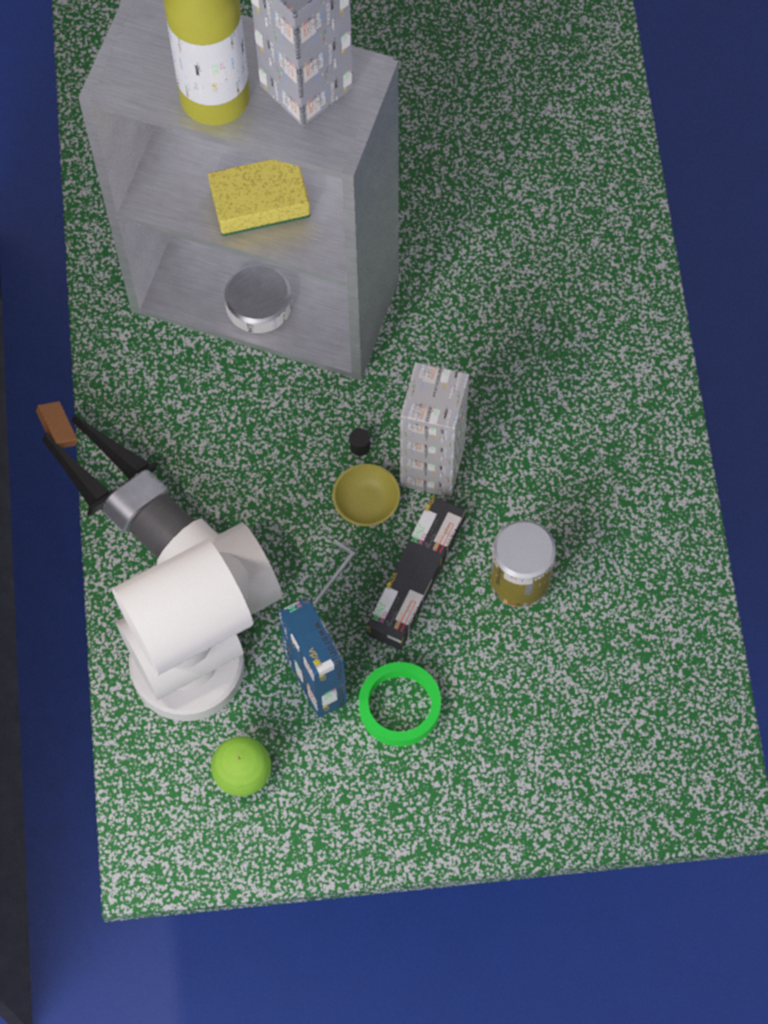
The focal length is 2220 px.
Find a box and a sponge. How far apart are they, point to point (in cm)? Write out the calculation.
Box: pixel (416, 573), depth ≈ 269.4 cm
Sponge: pixel (258, 196), depth ≈ 259.9 cm
Difference across the image ≈ 48.1 cm
Depth difference = 269.4 - 259.9 = 9.5 cm
Total distance = √(difference across the image² + depth difference²) = √(48.1² + 9.5²) = 49.0 cm
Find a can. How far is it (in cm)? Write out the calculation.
Pixel: (522, 563)
Edges: (492, 558), (552, 569)
Size in pixels = √((552 - 492)² + (569 - 558)²) = 61 px
Real size ≈ 7.2 cm
Depth = focal length · real size / size in pixels = 2220 · 7.2 / 61 = 262.0 cm
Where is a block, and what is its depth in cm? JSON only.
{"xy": [56, 424], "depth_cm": 271.6}
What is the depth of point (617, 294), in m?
2.88
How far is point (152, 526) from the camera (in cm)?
266.0
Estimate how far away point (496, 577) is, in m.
2.67
